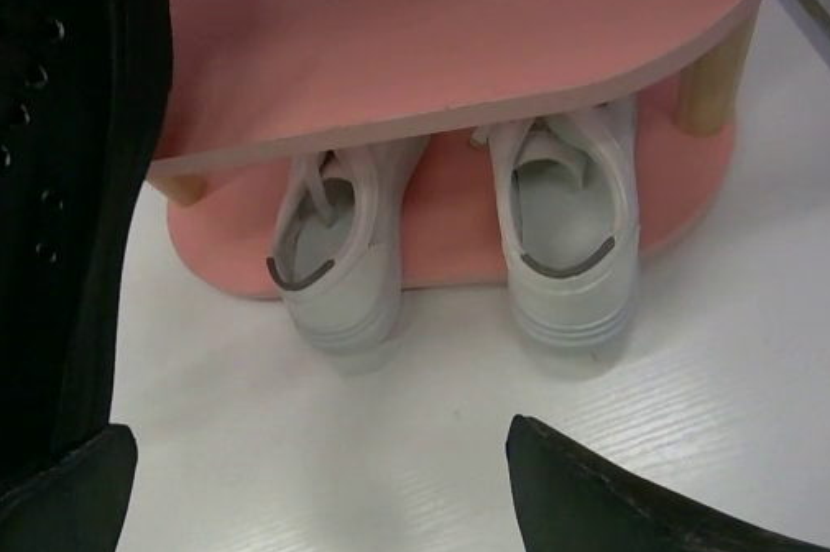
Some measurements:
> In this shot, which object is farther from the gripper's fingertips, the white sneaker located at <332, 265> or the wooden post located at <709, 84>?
wooden post
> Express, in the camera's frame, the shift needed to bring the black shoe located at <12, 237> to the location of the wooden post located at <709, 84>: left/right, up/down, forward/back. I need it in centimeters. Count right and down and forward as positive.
(+31.7, -9.6, +9.0)
